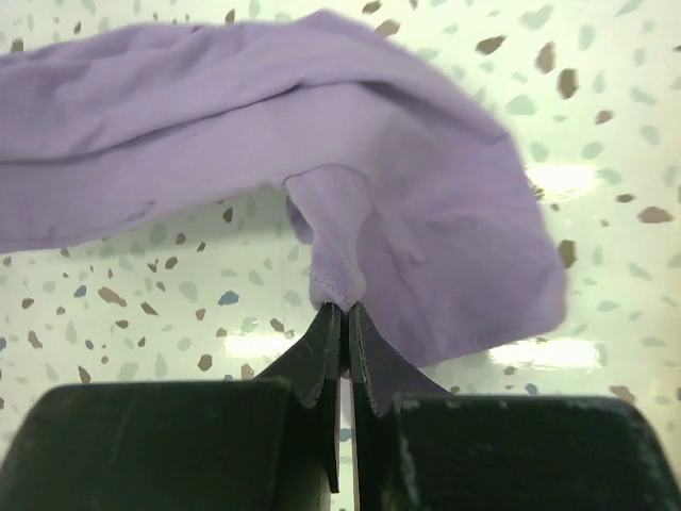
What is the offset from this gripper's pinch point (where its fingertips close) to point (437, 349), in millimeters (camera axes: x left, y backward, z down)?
(-66, -156, 46)

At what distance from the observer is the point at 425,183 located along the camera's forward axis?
0.938ft

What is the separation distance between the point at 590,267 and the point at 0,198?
0.40 meters

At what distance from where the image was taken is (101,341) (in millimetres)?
378

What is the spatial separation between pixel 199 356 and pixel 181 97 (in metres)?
0.21

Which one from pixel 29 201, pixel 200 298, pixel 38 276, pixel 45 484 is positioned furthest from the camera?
pixel 38 276

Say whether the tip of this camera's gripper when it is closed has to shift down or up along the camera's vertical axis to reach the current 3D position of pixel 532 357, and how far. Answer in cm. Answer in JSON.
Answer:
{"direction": "down", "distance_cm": 5.2}

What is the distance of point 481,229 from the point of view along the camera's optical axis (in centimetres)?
28.8

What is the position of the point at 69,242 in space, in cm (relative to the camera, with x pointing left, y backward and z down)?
(19.0, -28.2, -1.4)

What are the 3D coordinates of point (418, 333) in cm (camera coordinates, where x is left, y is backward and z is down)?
(-5.0, -30.3, 5.2)

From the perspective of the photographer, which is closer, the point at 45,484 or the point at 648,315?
the point at 45,484

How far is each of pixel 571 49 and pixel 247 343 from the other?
12.91 inches

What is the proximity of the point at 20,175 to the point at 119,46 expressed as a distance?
116 mm

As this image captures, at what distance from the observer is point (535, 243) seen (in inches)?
11.30

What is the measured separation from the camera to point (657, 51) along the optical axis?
27.7cm

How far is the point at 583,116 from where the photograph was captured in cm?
28.8

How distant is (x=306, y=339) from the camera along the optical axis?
0.350 feet

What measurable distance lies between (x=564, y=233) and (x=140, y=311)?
1.150 feet

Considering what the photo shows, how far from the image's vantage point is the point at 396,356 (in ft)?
0.31

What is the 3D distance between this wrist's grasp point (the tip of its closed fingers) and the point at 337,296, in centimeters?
0.7

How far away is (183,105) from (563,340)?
1.020ft

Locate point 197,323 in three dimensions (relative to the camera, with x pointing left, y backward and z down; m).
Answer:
(0.130, -0.357, 0.052)

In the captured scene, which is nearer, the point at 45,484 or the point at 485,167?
the point at 45,484

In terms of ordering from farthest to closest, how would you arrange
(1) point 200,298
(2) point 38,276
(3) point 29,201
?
1. (2) point 38,276
2. (1) point 200,298
3. (3) point 29,201

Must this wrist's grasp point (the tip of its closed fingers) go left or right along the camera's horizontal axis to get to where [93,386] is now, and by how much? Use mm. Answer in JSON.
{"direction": "left", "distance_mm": 20}

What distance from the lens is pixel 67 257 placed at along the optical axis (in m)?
0.38

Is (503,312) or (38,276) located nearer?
(503,312)
